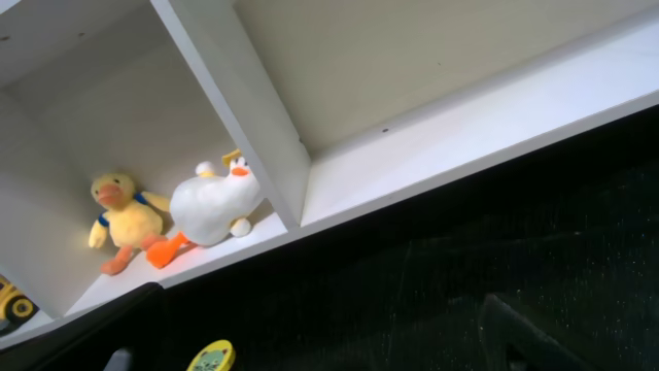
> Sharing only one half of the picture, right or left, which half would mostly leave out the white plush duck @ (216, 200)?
right
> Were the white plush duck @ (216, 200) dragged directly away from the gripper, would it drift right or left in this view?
left
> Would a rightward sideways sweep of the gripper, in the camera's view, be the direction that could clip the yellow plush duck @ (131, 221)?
no
